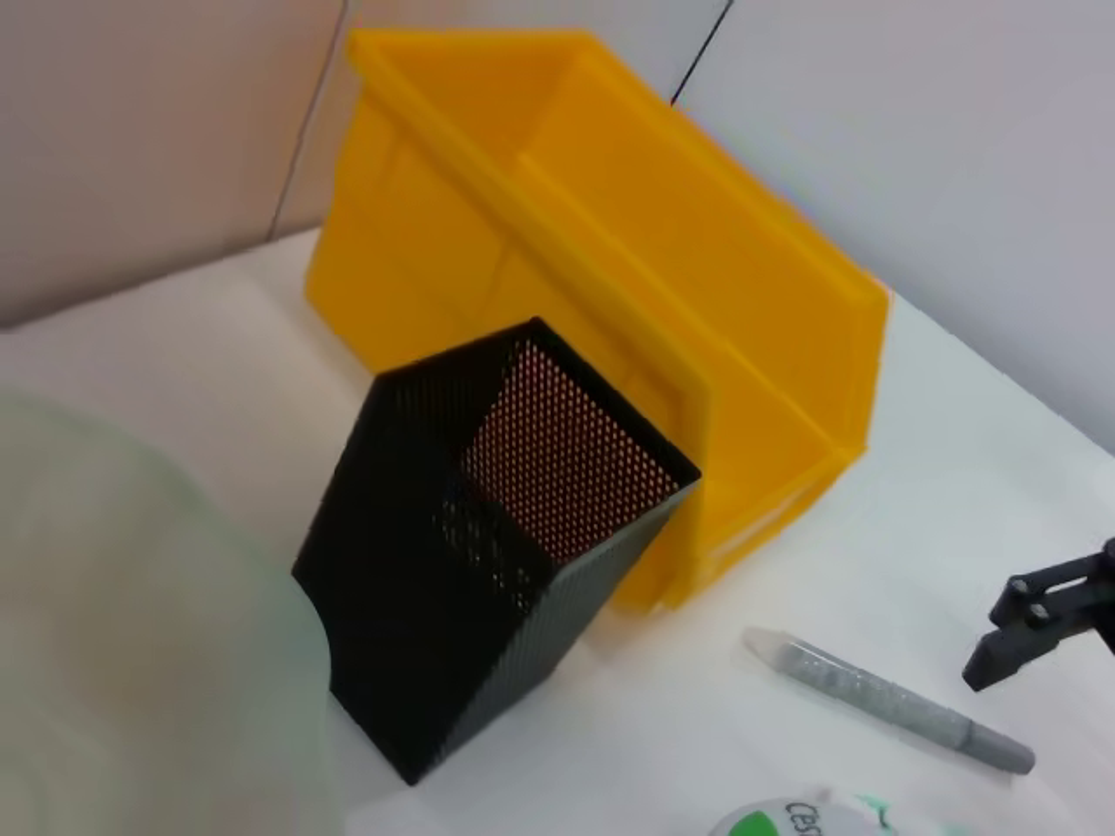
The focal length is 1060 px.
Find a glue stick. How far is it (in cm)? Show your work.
Position in the image: (889, 697)
Edge pixels: (745, 636), (1030, 767)
Apparent span = sqrt((1030 - 745)**2 + (767 - 636)**2) = 314 px
Actual span ~ 12.7 cm
Distance = focal length * actual span / apparent span = 1060 * 12.7 / 314 = 42.9 cm
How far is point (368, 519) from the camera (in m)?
0.296
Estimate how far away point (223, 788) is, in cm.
27.1
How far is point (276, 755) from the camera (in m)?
0.266
